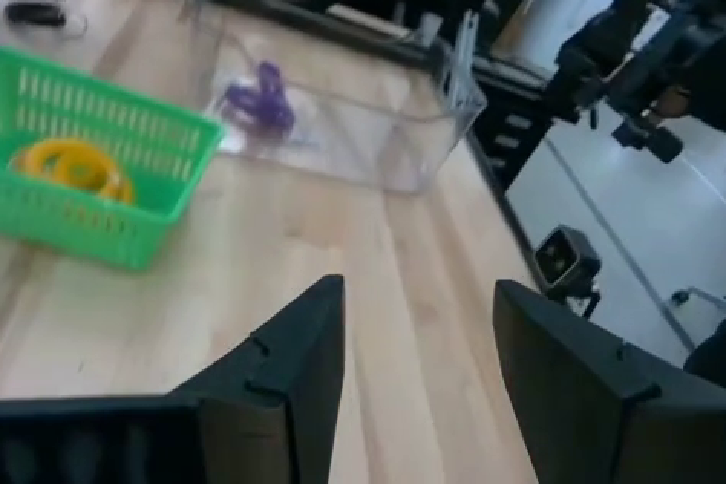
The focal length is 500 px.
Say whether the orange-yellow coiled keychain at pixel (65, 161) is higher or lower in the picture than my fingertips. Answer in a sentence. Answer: The orange-yellow coiled keychain at pixel (65, 161) is higher in the picture.
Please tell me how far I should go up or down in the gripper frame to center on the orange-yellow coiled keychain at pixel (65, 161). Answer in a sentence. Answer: The gripper's vertical error to the orange-yellow coiled keychain at pixel (65, 161), expressed in its own frame, is 2.0 cm down.
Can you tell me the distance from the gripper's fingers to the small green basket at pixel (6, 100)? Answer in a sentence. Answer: The gap from the gripper tips to the small green basket at pixel (6, 100) is around 36.1 cm.
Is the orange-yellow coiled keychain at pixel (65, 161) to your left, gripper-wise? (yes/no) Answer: Yes.
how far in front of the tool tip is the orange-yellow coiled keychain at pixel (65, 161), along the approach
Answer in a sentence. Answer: The approach-axis offset between the TCP and the orange-yellow coiled keychain at pixel (65, 161) is 21.0 cm.
